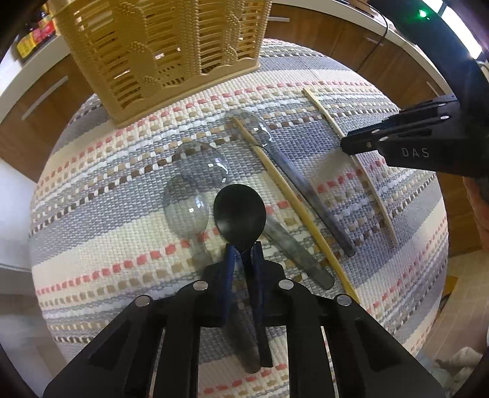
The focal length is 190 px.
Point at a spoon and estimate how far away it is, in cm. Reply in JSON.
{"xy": [185, 208], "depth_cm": 13.5}
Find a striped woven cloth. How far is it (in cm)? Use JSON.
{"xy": [104, 245], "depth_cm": 12.0}
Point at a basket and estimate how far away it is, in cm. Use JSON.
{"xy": [145, 55], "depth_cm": 9.9}
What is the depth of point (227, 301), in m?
0.07
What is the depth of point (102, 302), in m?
0.11
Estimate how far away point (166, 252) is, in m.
0.12
